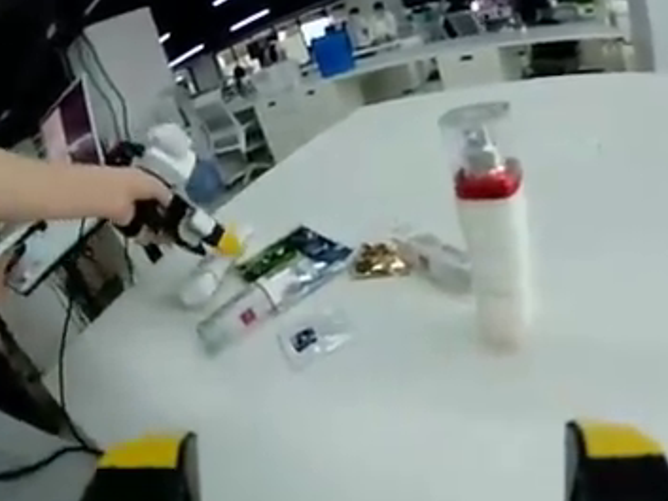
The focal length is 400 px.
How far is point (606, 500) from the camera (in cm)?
6.1
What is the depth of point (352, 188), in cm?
62.9
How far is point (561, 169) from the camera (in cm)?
48.4
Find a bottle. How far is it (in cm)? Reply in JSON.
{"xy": [487, 172], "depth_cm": 21.7}
